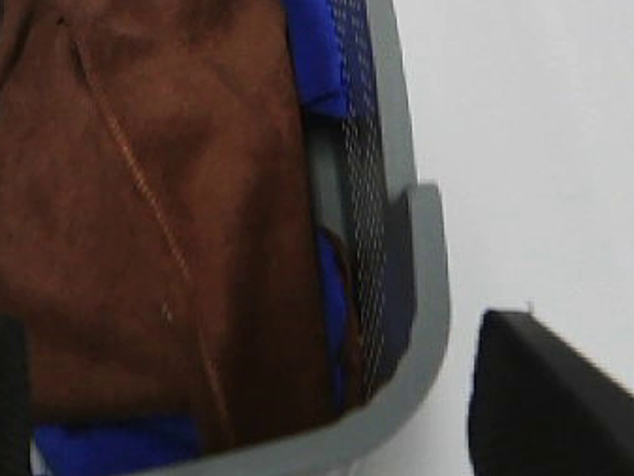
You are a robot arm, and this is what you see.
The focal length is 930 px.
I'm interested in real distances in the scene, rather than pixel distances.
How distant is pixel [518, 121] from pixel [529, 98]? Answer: 0.018m.
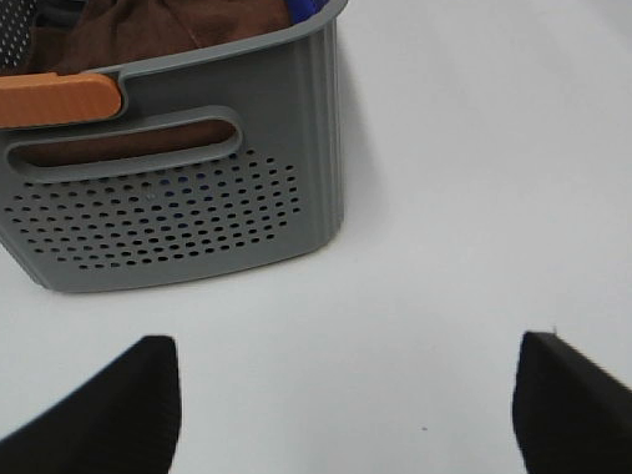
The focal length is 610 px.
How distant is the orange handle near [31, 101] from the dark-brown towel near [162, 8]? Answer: 0.201m.
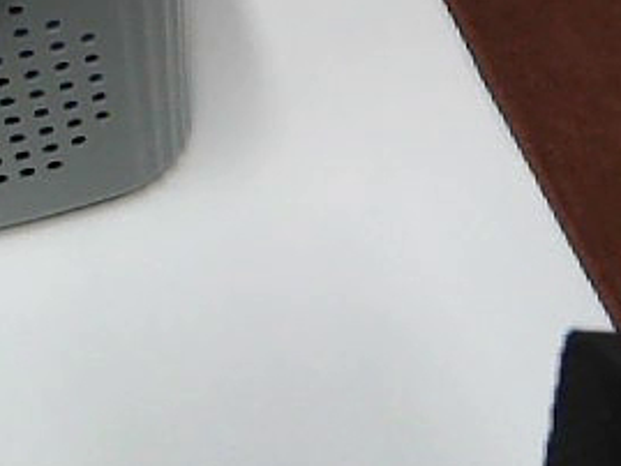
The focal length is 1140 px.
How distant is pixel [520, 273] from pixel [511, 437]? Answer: 0.065m.
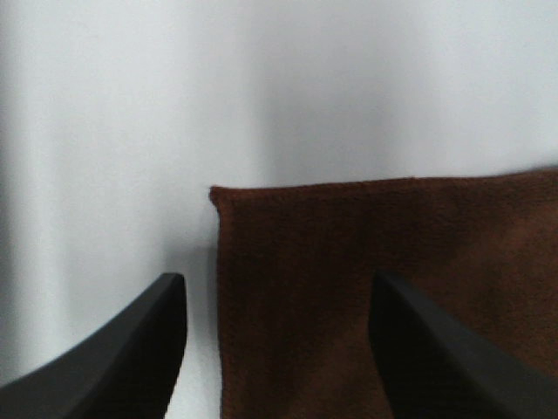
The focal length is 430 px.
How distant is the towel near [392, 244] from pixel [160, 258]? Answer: 0.083m.
